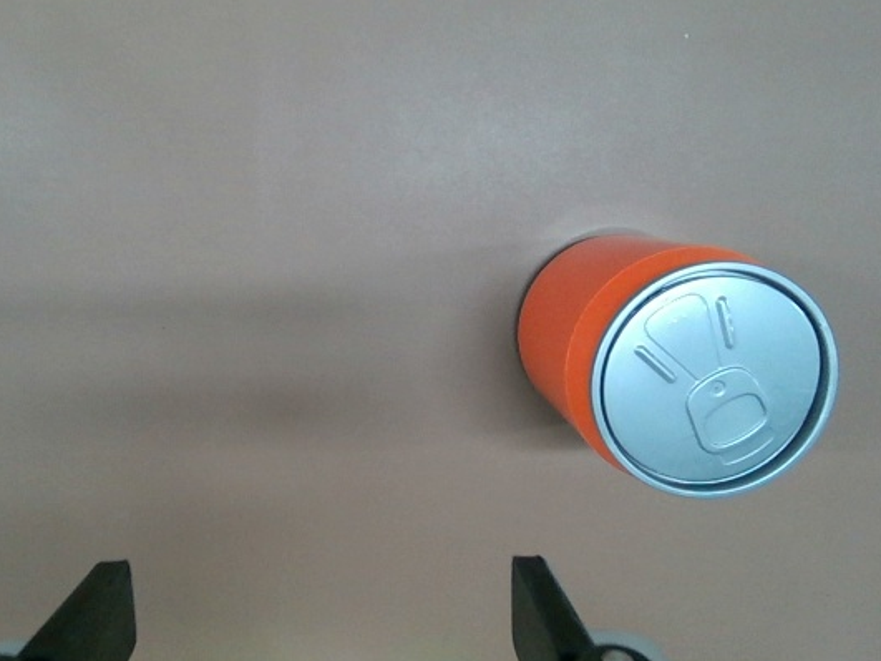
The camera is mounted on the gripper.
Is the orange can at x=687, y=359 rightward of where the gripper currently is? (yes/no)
Yes
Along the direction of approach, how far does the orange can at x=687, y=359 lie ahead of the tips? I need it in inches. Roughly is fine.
11
